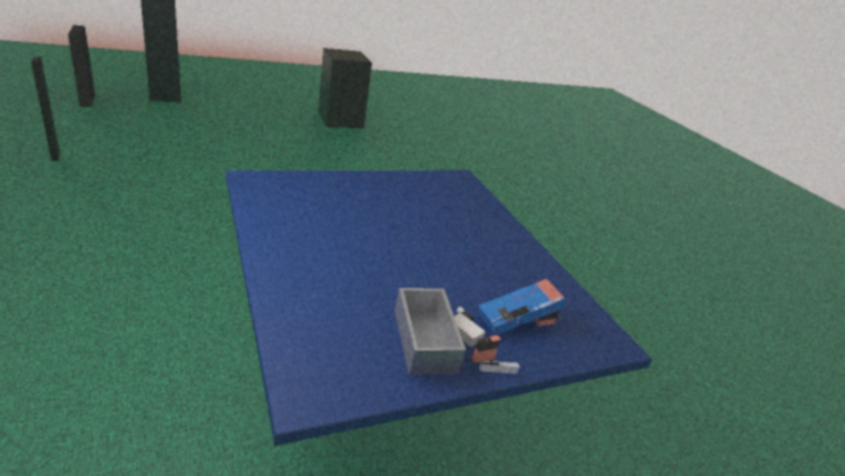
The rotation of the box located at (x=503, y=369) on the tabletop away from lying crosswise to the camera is 5°.
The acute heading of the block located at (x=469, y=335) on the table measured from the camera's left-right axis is 45°.
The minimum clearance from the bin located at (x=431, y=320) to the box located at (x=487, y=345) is 3.8 centimetres.
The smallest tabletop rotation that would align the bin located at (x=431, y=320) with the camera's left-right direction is 79°.
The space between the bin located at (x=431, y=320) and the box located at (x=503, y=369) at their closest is 4.8 centimetres.
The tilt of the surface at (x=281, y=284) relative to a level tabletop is 0°.
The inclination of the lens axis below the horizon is 31°.
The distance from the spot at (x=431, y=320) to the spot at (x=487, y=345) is 15.2 centimetres.
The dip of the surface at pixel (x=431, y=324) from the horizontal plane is 0°.
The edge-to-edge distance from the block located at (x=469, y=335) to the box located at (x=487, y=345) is 3.3 centimetres.
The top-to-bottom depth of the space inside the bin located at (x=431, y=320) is 5.8 centimetres.
